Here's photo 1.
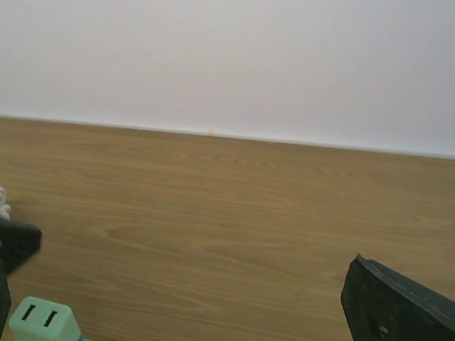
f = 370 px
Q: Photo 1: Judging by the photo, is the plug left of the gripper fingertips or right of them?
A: Left.
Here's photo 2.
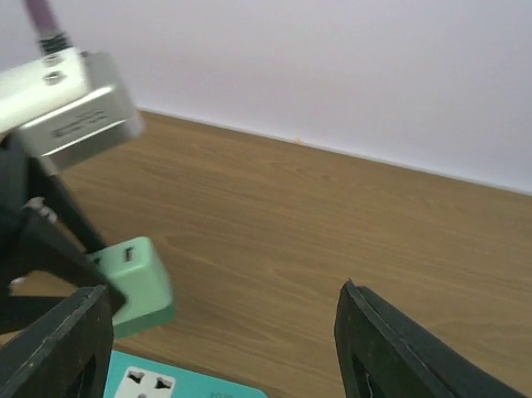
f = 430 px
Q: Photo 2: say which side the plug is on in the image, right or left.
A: Left.
